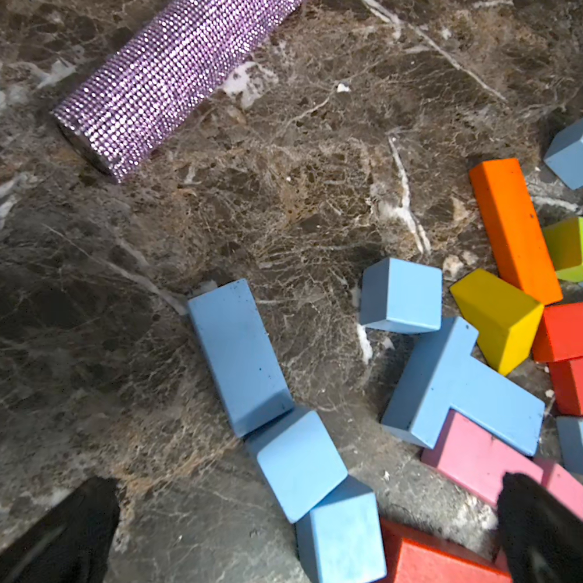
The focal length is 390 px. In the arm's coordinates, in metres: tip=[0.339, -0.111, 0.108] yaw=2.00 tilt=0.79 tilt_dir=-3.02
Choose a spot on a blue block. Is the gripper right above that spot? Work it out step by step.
Blue block: pixel (339, 545)
Where the gripper would land: (252, 451)
Offset right in the picture ≈ 0.034 m
Offset up in the picture ≈ -0.033 m
Picture right, in the arm's axes = (cos(yaw), sin(yaw)) = (cos(2.00), sin(2.00)) = (-0.416, 0.909)
Picture up, in the arm's axes = (-sin(yaw), cos(yaw)) = (-0.909, -0.416)
Move = offset right × picture right + offset up × picture up = 0.034 × (-0.416, 0.909) + (-0.033) × (-0.909, -0.416) = (0.016, 0.045) m
Goal = tip + move = (0.339, -0.111) + (0.016, 0.045) = (0.355, -0.066) m
Length of the move = √(0.016² + 0.045²) = 0.048 m
Lined up (within 0.02 m)? 0.048 ≥ 0.02, so no
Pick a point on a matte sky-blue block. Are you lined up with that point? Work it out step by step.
Matte sky-blue block: pixel (254, 392)
Where the gripper would land: (252, 451)
Offset right in the picture ≈ 0.002 m
Offset up in the picture ≈ 0.021 m
Picture right, in the arm's axes = (cos(yaw), sin(yaw)) = (cos(2.00), sin(2.00)) = (-0.416, 0.909)
Picture up, in the arm's axes = (-sin(yaw), cos(yaw)) = (-0.909, -0.416)
Move = offset right × picture right + offset up × picture up = 0.002 × (-0.416, 0.909) + 0.021 × (-0.909, -0.416) = (-0.020, -0.007) m
Goal = tip + move = (0.339, -0.111) + (-0.020, -0.007) = (0.319, -0.118) m
Length of the move = √((-0.020)² + (-0.007)²) = 0.021 m
Lined up (within 0.02 m)? 0.021 ≥ 0.02, so no
